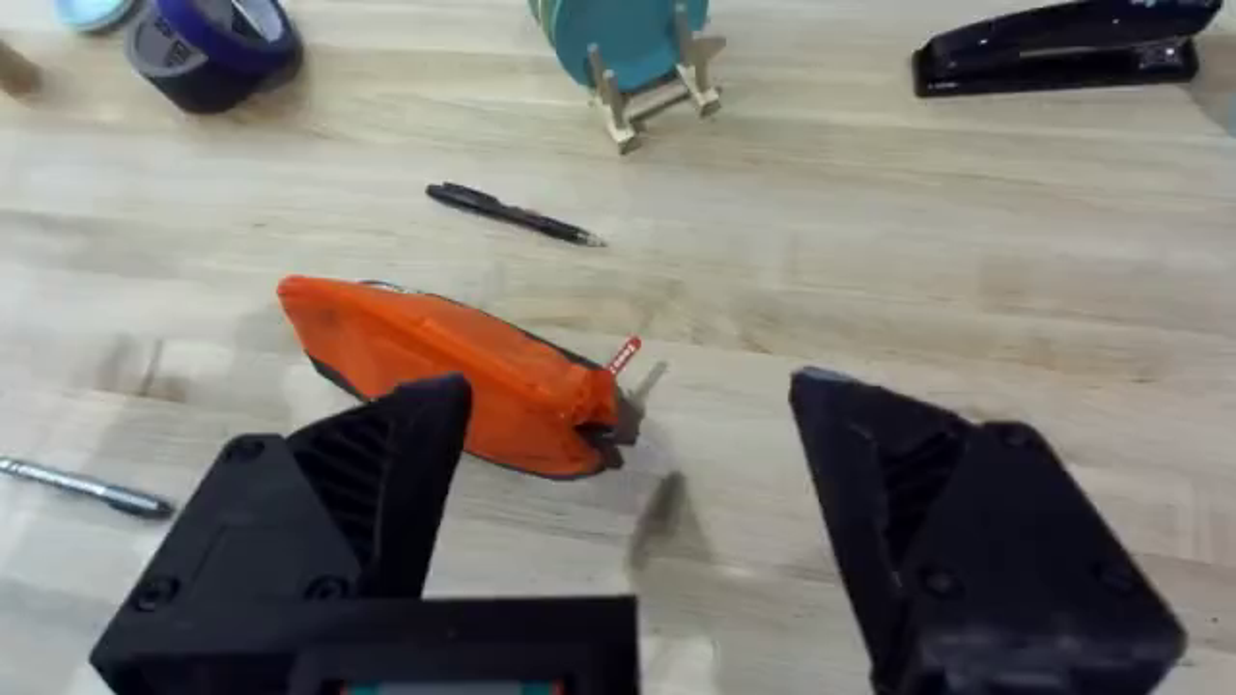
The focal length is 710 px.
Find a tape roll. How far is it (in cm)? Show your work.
Position in the image: (252, 41)
Edges: (184, 37), (296, 37)
Apparent size = 296 − 184 = 112 px
Real size ≈ 8.5 cm
Distance = focal length × real size / apparent size = 710 × 8.5 / 112 = 53.9 cm
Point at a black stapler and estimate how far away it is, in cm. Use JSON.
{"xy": [1092, 41], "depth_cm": 46.1}
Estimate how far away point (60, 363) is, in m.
0.54
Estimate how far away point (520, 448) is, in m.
0.41
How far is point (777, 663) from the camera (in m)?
0.41
